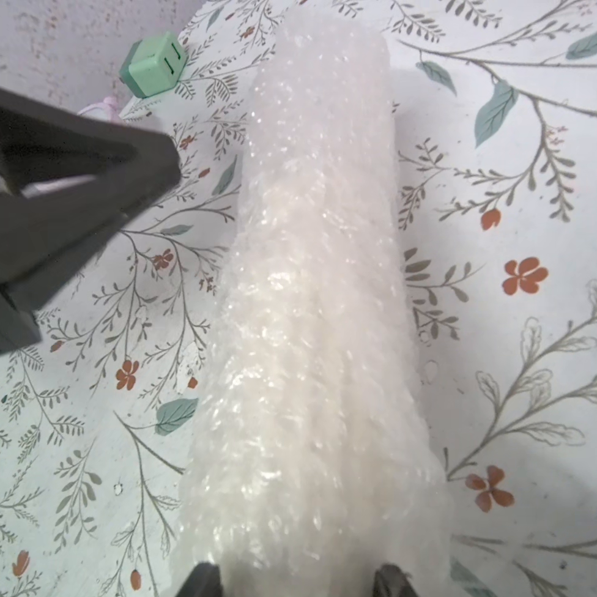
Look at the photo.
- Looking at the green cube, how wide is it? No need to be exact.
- 0.06 metres
